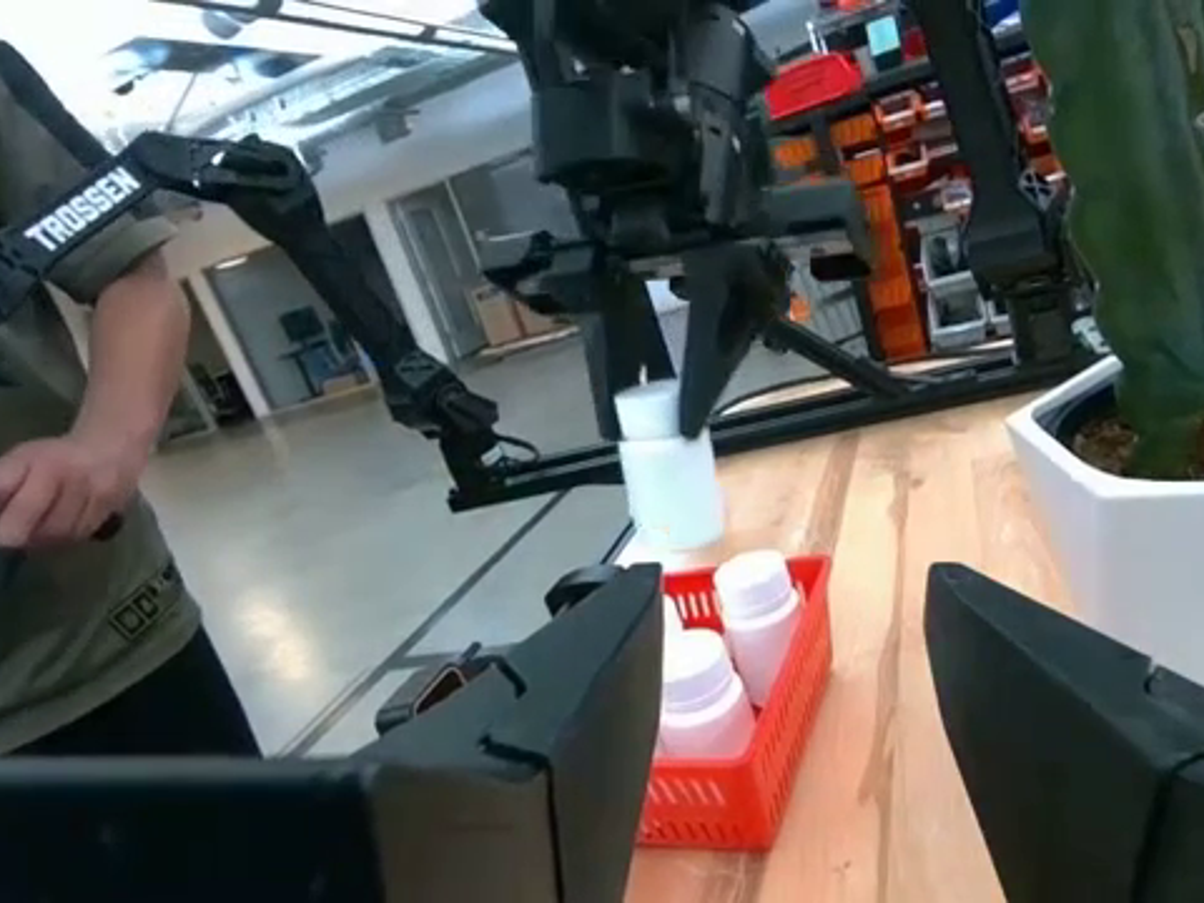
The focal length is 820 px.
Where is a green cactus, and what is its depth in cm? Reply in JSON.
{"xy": [1197, 84], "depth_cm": 19.9}
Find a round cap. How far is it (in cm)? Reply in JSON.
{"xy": [751, 578], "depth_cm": 36.7}
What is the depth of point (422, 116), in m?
4.698
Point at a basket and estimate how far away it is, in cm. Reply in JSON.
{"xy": [718, 801], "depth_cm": 31.4}
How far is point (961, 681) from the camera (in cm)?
9.2
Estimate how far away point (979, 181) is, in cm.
64.7
